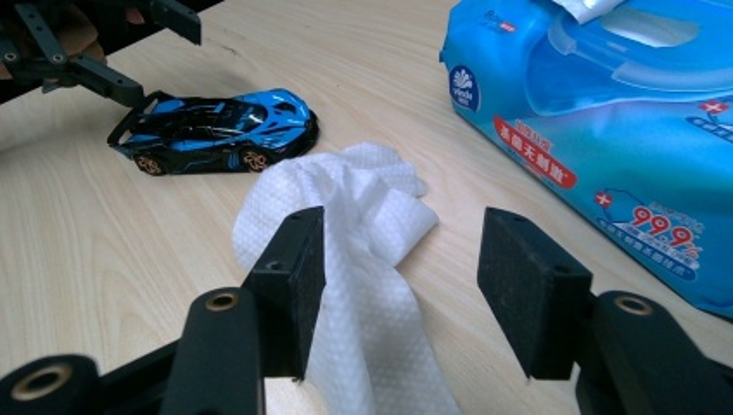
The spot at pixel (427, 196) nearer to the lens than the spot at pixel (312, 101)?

yep

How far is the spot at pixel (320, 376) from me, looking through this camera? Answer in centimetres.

14.0 centimetres

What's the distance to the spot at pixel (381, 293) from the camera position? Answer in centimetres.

16.0 centimetres

